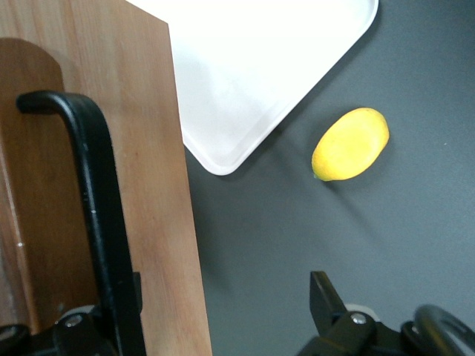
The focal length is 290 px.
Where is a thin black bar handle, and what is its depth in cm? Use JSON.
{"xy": [83, 118], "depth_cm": 9.7}
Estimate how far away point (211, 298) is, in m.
0.426
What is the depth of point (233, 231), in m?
0.390
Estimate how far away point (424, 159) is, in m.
0.284
